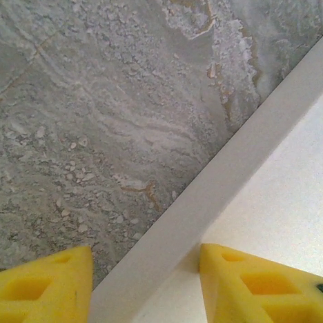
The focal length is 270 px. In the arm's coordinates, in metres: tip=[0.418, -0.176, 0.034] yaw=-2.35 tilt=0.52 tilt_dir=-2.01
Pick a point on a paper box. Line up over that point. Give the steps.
Paper box: pixel (302, 171)
Where the gripper would land: (143, 259)
Error right in the image ≈ 0.064 m
Error up in the image ≈ 0.024 m
Image right, in the arm's axes = (cos(yaw), sin(yaw)) = (cos(-2.35), sin(-2.35)) = (-0.703, -0.711)
Image up, in the arm's axes = (-sin(yaw), cos(yaw)) = (0.711, -0.703)
Move = error right × image right + error up × image up = 0.064 × (-0.703, -0.711) + 0.024 × (0.711, -0.703) = (-0.028, -0.062) m
New position = tip + move = (0.418, -0.176) + (-0.028, -0.062) = (0.390, -0.238) m
Distance to move = √((-0.028)² + (-0.062)²) = 0.068 m
Already lined up (within 0.02 m)? 0.068 ≥ 0.02, so no
